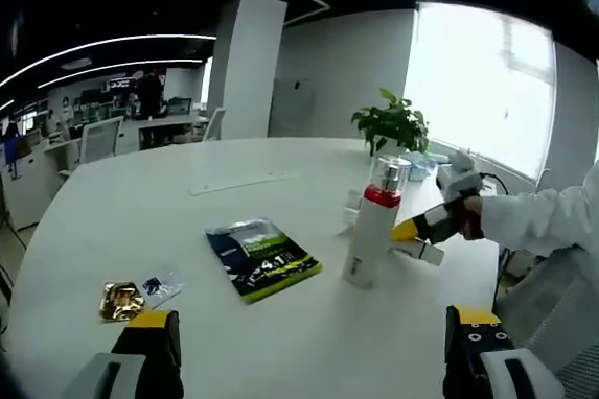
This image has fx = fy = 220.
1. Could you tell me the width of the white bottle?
4.1 centimeters.
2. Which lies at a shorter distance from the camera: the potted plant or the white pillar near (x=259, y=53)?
The potted plant.
